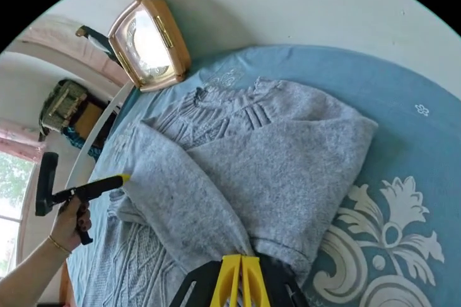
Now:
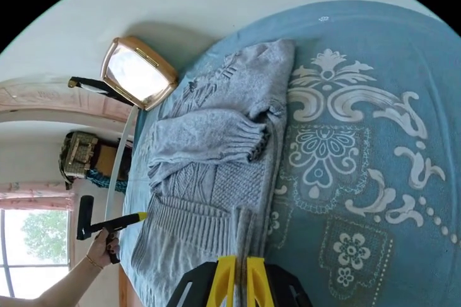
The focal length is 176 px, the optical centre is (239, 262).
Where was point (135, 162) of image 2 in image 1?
[107, 150]
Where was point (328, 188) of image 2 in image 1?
out of view
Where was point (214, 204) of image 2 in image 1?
out of view
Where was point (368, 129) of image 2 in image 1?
out of view
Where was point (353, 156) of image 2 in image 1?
out of view
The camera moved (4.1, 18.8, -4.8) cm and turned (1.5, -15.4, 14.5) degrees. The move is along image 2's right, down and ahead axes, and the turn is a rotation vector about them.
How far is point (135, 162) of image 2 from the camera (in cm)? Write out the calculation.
Same point in image 1: (107, 150)
Lens distortion: too large to triangulate
Depth by eye ≈ 69.9 cm
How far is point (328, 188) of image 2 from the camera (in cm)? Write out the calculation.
Same point in image 1: out of view, so can't triangulate
Depth by eye ≈ 16.7 cm
